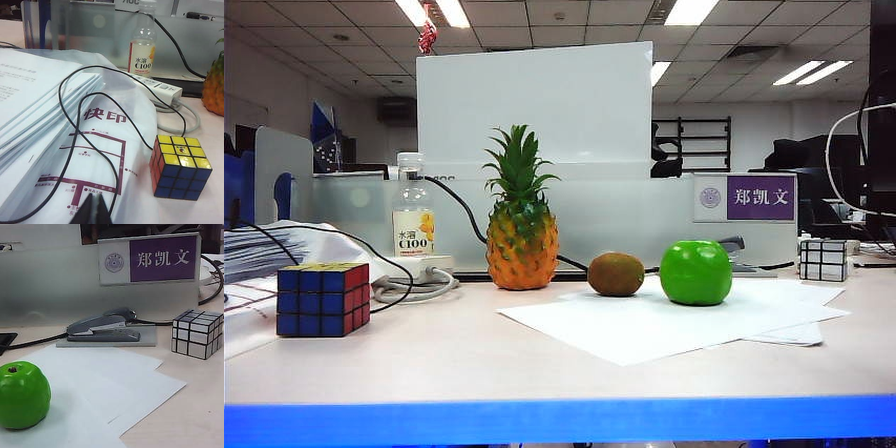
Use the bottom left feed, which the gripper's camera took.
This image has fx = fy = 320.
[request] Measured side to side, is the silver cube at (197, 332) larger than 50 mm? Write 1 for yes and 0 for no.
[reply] 1
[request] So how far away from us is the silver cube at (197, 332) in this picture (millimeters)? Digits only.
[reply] 492
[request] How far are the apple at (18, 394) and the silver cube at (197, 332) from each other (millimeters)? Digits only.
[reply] 291
